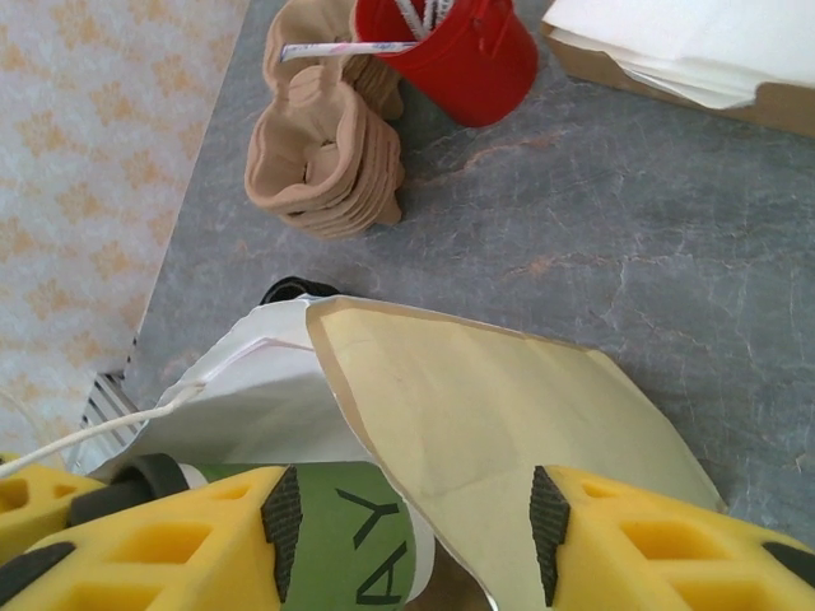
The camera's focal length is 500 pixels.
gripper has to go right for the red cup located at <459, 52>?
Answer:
yes
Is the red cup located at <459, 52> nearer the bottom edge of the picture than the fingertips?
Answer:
no
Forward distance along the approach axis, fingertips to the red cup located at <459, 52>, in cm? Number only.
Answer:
30.7
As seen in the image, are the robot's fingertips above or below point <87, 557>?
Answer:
above
